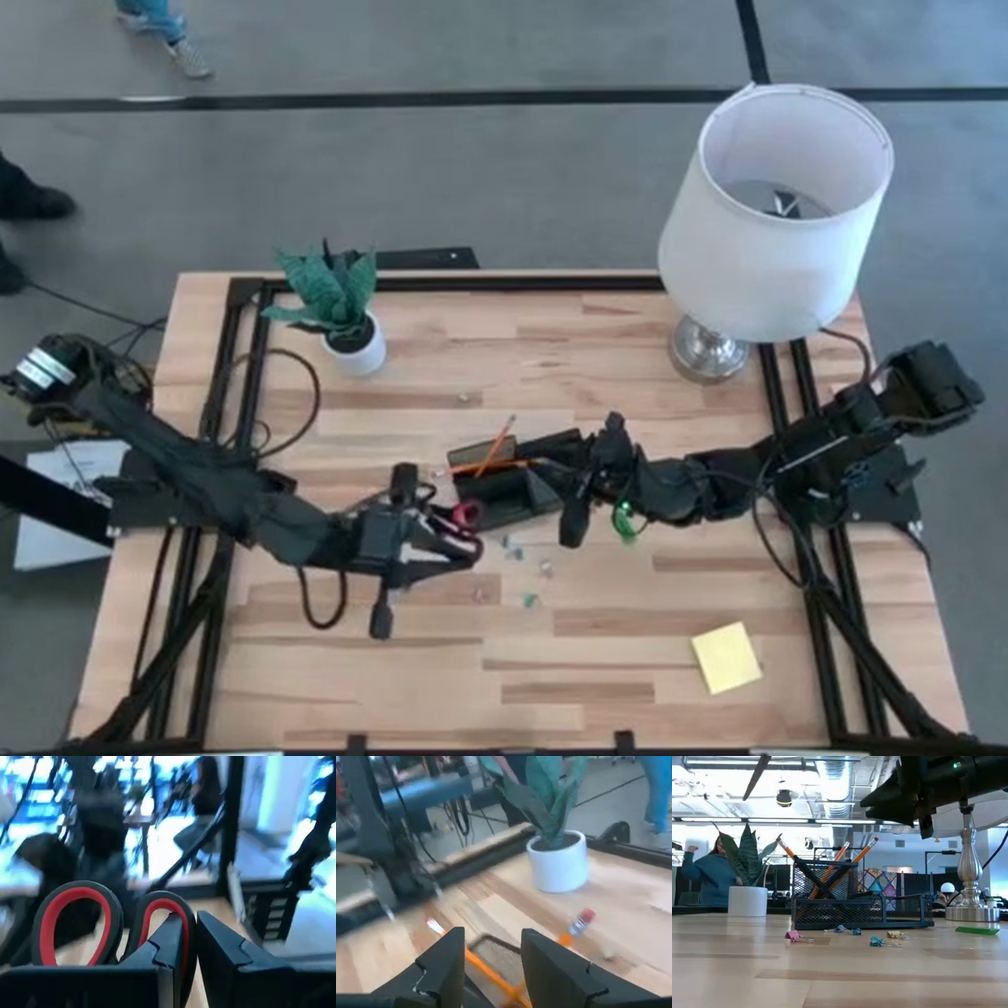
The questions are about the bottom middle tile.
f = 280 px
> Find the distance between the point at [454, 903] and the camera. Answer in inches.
It's about 20.6 inches away.
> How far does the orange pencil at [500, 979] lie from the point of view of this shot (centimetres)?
Its depth is about 21.8 centimetres.
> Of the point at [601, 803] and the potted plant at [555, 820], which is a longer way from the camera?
The point at [601, 803], I'd say.
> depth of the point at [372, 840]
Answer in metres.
0.481 metres, roughly.
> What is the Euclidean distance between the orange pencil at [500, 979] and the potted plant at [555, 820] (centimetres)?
Around 28.6 centimetres, point to point.
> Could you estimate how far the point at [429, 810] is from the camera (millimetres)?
1002 millimetres from the camera.
